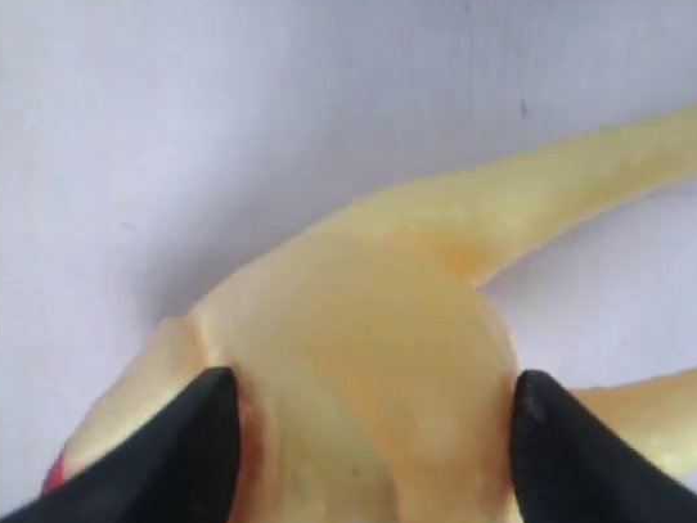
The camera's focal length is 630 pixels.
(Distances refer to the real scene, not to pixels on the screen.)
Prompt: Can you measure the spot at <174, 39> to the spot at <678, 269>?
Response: Estimated: 16.8 cm.

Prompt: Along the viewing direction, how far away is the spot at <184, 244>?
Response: 20.8 cm or so.

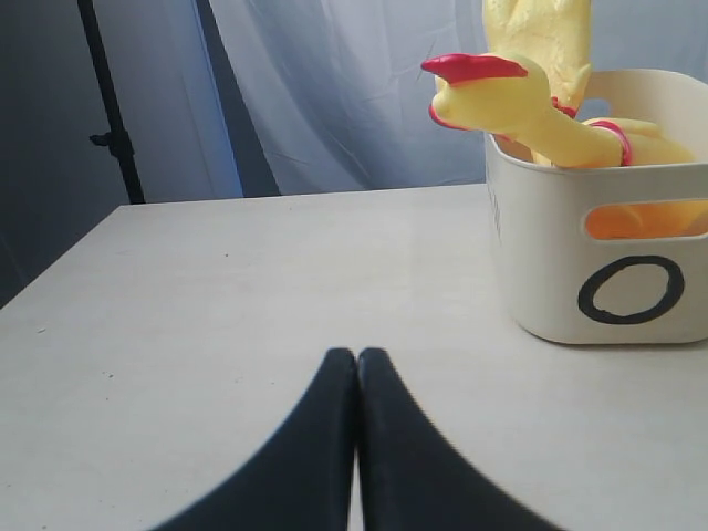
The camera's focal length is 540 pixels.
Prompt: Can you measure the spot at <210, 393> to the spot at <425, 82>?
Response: Estimated: 53.8 cm.

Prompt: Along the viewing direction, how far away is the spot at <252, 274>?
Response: 54.5 cm or so.

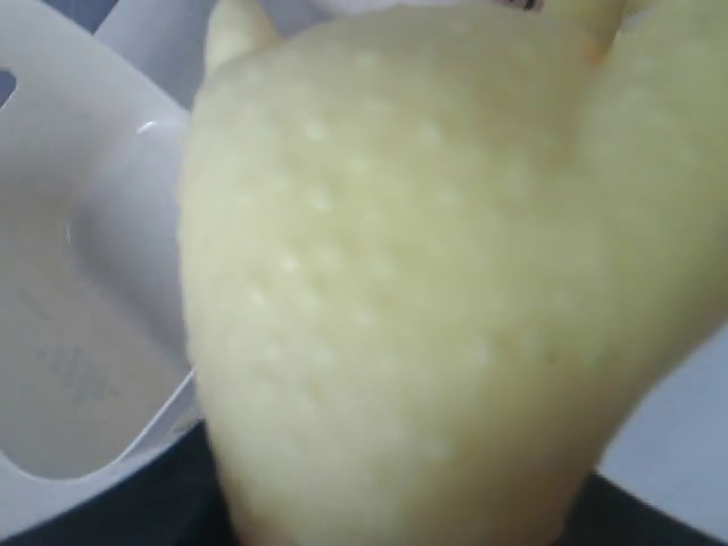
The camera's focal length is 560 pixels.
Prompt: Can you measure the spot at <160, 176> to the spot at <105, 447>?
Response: Estimated: 20.9 cm.

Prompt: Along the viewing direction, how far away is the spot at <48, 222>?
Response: 41.6 cm or so.

